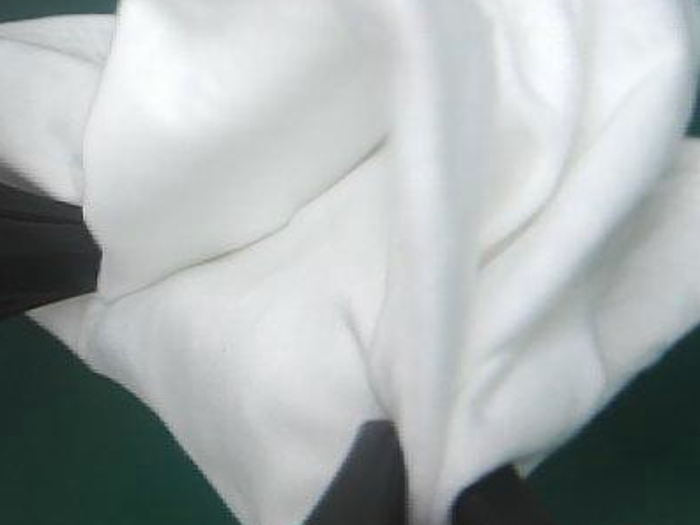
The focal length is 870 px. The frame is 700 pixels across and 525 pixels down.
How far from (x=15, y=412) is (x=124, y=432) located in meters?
0.067

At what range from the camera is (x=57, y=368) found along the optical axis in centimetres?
32.9

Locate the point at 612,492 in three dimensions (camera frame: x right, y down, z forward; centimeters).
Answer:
(5.8, 5.1, 19.1)

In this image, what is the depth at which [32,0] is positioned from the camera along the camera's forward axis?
0.333 metres

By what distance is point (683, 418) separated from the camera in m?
0.181

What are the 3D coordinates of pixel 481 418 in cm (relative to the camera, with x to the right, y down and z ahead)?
(1.6, 1.9, 10.8)

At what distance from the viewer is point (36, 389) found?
0.338m

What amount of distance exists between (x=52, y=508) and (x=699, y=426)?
9.56 inches

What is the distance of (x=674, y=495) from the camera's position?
18.3cm

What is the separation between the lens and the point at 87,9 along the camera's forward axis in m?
0.310

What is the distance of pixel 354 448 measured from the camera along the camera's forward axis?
0.110 meters

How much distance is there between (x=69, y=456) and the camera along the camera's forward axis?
325 millimetres

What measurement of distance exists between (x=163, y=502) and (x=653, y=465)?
0.549 ft

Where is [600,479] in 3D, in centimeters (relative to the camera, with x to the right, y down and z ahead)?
(5.6, 4.9, 19.3)

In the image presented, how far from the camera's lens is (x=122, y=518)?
30.4cm
